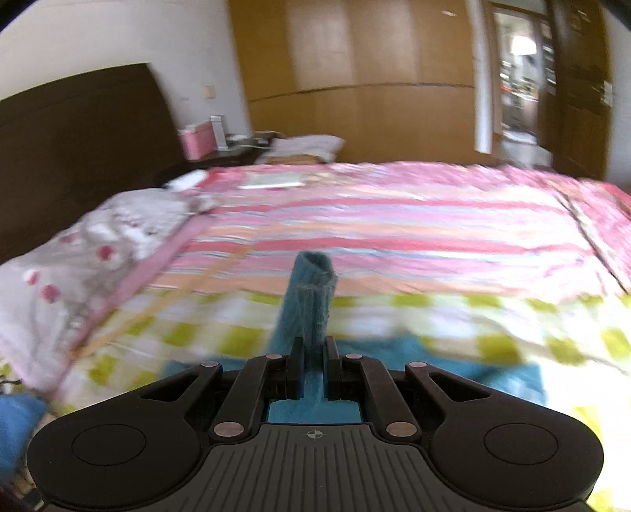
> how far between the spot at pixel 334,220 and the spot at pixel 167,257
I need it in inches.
approximately 16 in
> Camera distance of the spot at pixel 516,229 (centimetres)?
approximately 53 cm
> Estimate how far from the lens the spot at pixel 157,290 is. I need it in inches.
approximately 21 in
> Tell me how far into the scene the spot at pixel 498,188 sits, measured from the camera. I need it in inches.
approximately 28 in
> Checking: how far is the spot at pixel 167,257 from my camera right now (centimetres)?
approximately 63 cm
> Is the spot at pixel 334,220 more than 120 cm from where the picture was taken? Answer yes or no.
no
